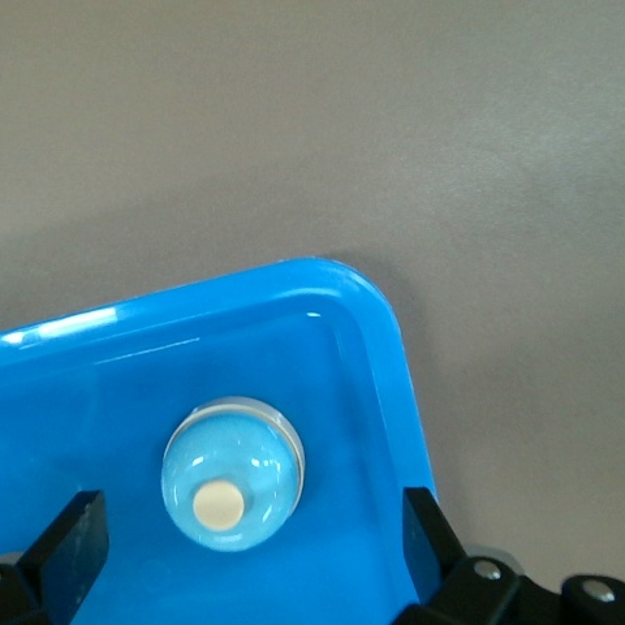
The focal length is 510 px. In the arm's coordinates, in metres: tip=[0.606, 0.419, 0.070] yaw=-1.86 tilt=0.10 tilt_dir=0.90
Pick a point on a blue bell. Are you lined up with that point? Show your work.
Blue bell: at (231, 477)
Where the gripper would land: (269, 452)
Error right in the picture ≈ -0.014 m
Error up in the picture ≈ -0.007 m
Picture right, in the arm's axes = (cos(yaw), sin(yaw)) = (cos(-1.86), sin(-1.86)) = (-0.285, -0.958)
Picture up, in the arm's axes = (-sin(yaw), cos(yaw)) = (0.958, -0.285)
Move = error right × picture right + error up × picture up = -0.014 × (-0.285, -0.958) + (-0.007) × (0.958, -0.285) = (-0.003, 0.015) m
Goal = tip + move = (0.606, 0.419) + (-0.003, 0.015) = (0.603, 0.434) m
Length of the move = √((-0.003)² + 0.015²) = 0.015 m
Lined up (within 0.02 m)? 0.015 < 0.02, so yes
